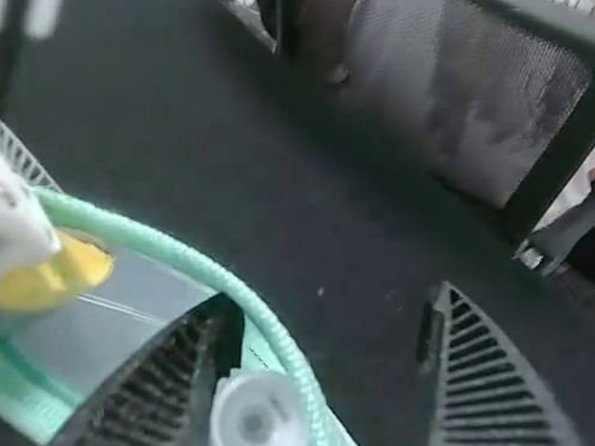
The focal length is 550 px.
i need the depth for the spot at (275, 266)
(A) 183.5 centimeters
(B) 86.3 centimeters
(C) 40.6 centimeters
(C)
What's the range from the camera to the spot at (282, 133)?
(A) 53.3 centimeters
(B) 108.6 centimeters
(A)
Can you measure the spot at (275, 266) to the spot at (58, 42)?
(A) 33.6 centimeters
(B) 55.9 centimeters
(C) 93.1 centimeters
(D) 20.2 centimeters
(A)
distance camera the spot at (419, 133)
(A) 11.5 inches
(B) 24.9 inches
(B)
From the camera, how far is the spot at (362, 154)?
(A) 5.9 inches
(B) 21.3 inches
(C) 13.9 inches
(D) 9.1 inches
(B)
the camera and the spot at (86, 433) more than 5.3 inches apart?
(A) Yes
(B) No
(B)
